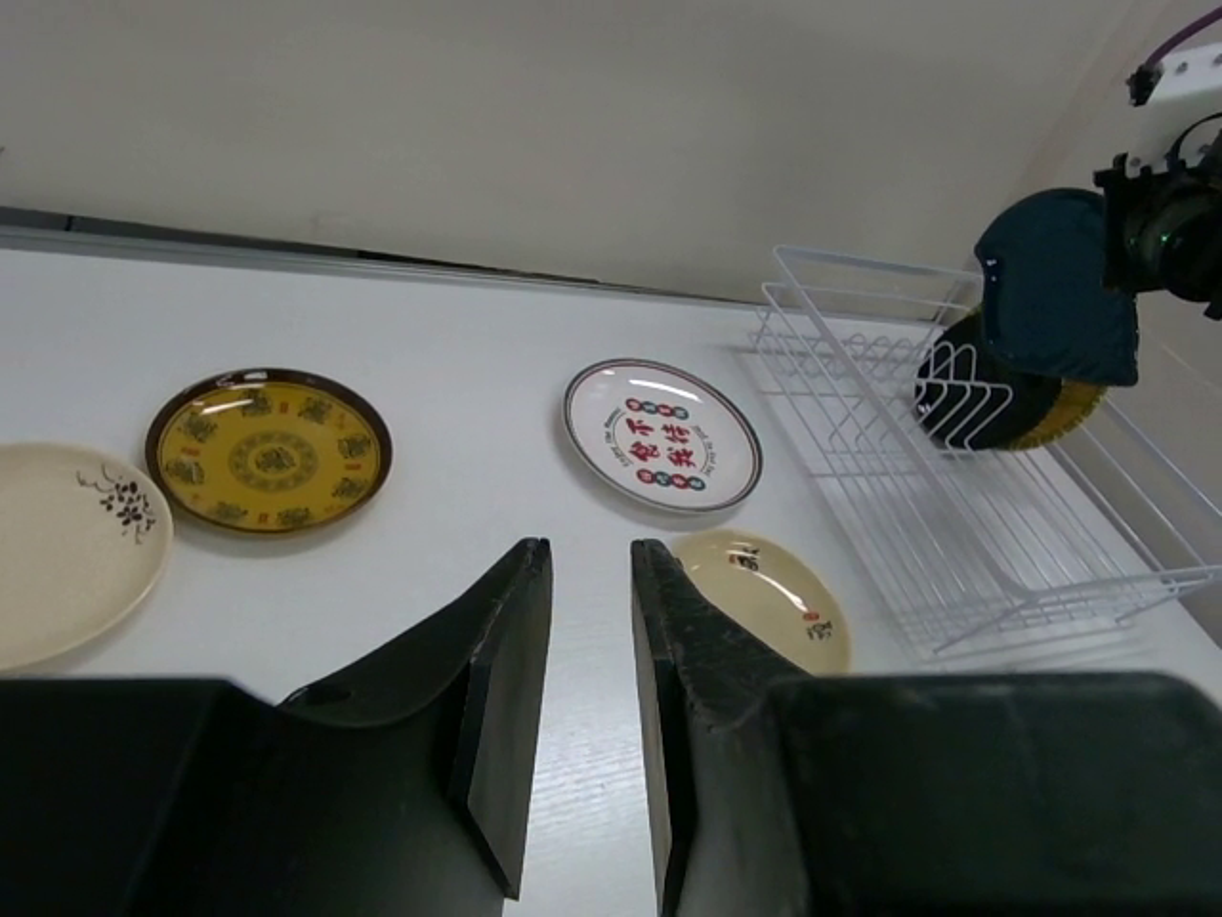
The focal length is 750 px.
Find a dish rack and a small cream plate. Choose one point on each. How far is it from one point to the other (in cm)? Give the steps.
Dish rack: at (965, 574), depth: about 64.7 cm
Small cream plate: at (86, 530), depth: about 41.4 cm
Difference in the image plane: about 60.3 cm
Depth difference = 64.7 - 41.4 = 23.3 cm
Straight-line distance = sqrt(difference in the image plane^2 + depth difference^2) = sqrt(60.3^2 + 23.3^2) = 64.6 cm
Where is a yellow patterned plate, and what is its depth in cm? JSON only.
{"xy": [260, 449], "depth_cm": 49.2}
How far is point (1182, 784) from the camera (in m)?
0.031
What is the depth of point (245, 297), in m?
0.595
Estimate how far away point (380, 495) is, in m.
0.503
